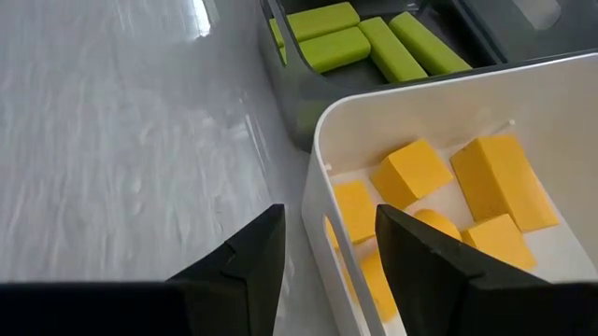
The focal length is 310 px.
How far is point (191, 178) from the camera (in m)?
0.193
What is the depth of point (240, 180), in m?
0.198
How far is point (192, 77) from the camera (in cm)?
22.5
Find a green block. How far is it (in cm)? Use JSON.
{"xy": [399, 66], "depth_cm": 23.2}
